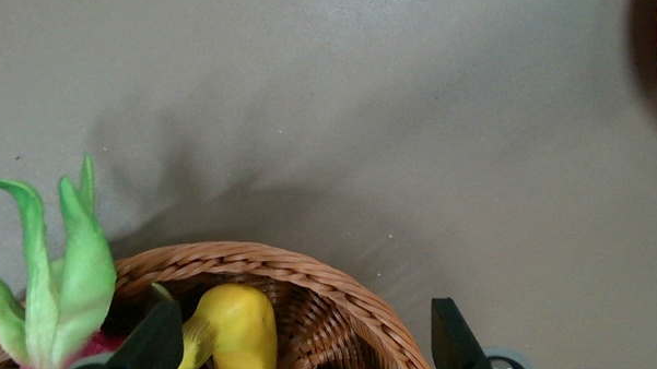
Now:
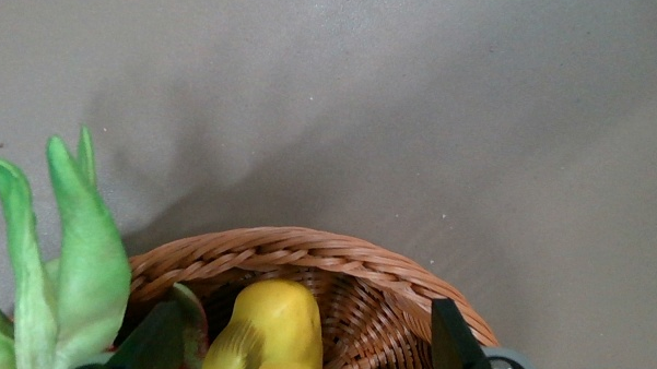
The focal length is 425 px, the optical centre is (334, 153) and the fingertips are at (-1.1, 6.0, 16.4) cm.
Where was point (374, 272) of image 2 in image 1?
[316, 283]
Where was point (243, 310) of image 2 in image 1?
[203, 307]
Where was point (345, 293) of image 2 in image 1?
[301, 297]
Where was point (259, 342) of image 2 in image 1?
[213, 333]
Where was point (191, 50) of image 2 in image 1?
[180, 87]
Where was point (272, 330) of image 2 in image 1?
[225, 324]
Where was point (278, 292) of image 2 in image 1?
[233, 294]
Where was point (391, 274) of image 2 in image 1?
[330, 286]
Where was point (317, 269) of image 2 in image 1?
[269, 277]
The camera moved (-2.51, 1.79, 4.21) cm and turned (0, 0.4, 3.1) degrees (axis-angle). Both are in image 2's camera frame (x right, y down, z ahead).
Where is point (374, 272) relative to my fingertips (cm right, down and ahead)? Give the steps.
Match in image 1: (316, 283)
Lens distortion: small
Without the rotation = (316, 283) rotated by (0, -0.4, -3.1) degrees = (320, 284)
Disparity in x = 320 - 374 = -54 px
Pixels from centre = 320 - 334 = -14 px
Depth = (focal length * move right - pixels from centre * move ahead) / disparity = (425 * (-2.51) - (-14) * 4.21) / (-54) = (-1066.75 - (-58.94)) / (-54) = -1007.81 / (-54) = 18.7 cm
Right of the camera = (x - centre x) * depth / focal length = (374 - 334) * 18.7 / 425 = 1.8 cm
Down from the camera = (y - centre y) * depth / focal length = (272 - 153) * 18.7 / 425 = 5.2 cm
Offset = (right, down, depth) - fingertips = (1.8, 5.2, 18.7) - (-1.1, 6.0, 16.4) = (2.9, -0.8, 2.3) cm
Would closing now pinch that exact spot? no
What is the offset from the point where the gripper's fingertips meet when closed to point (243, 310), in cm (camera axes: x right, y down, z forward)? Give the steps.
Match in image 1: (203, 307)
Lens distortion: small
Without the rotation = (203, 307) rotated by (0, -0.4, -3.1) degrees = (208, 314)
Disparity in x = 208 - 243 = -35 px
Pixels from centre = 208 - 334 = -126 px
Depth = (focal length * move right - pixels from centre * move ahead) / disparity = (425 * (-2.51) - (-126) * 4.21) / (-35) = (-1066.75 - (-530.46)) / (-35) = -536.29 / (-35) = 15.3 cm
Right of the camera = (x - centre x) * depth / focal length = (243 - 334) * 15.3 / 425 = -3.3 cm
Down from the camera = (y - centre y) * depth / focal length = (310 - 153) * 15.3 / 425 = 5.7 cm
Offset = (right, down, depth) - fingertips = (-3.3, 5.7, 15.3) - (-1.1, 6.0, 16.4) = (-2.2, -0.3, -1.1) cm
Would closing now pinch that exact spot? maybe
